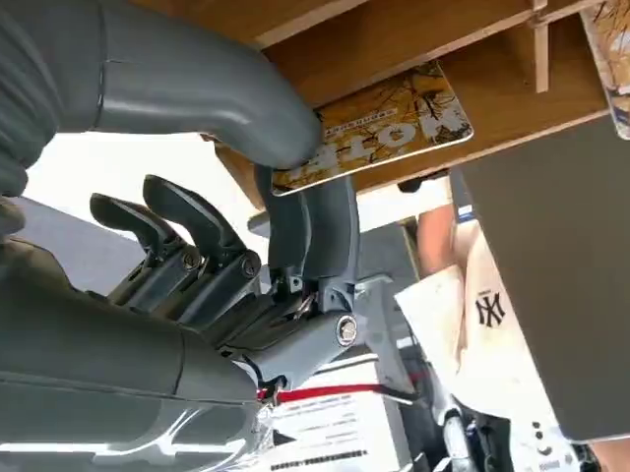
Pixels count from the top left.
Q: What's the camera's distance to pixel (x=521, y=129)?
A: 13.9 cm
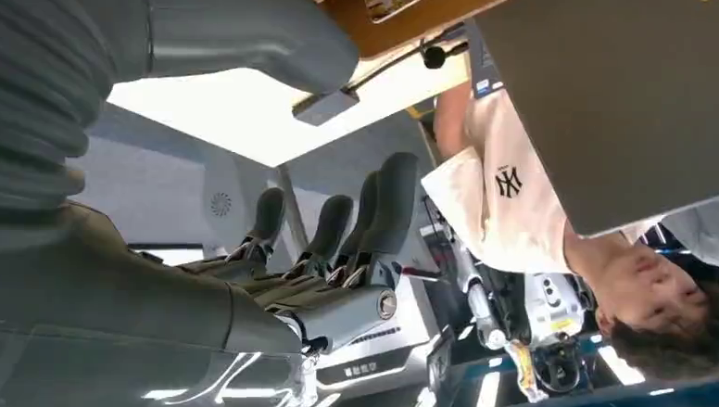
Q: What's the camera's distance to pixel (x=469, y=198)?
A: 90.2 cm
